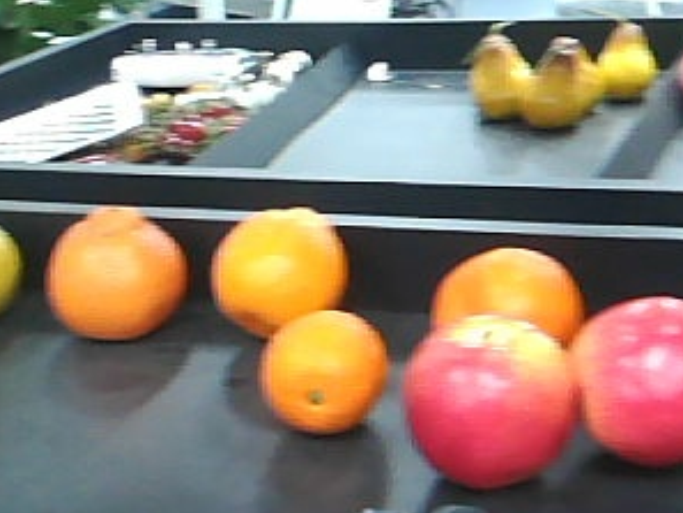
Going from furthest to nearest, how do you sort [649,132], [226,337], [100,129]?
[100,129]
[649,132]
[226,337]

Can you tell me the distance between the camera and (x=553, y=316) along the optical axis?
0.688 m

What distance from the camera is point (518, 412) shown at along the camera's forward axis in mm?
578

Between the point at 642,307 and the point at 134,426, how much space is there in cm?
32.1

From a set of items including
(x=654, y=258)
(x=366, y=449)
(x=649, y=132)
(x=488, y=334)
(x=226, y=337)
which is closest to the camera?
(x=488, y=334)

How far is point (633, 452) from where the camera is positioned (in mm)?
592

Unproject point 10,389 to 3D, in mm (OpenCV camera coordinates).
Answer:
(-222, 91, 783)

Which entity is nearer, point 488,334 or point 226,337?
point 488,334

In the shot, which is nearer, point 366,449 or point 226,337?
point 366,449

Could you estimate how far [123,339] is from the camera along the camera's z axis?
2.742 feet

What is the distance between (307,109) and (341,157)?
6.69 inches

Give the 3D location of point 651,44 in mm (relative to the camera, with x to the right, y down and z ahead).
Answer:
(395, -270, 1453)

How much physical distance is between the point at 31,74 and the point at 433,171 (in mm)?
615

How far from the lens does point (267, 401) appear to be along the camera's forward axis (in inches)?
29.09

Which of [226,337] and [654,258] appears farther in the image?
[226,337]

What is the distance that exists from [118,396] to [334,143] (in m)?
0.594

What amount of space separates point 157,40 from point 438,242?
3.319ft

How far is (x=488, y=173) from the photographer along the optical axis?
1.148 meters

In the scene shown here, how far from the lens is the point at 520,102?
1.273 meters

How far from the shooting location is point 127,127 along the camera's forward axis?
1.237 meters

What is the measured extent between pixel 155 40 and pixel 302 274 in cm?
103.5

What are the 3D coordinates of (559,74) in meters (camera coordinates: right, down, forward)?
(0.238, -0.198, 1.245)

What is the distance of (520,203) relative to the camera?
0.899m
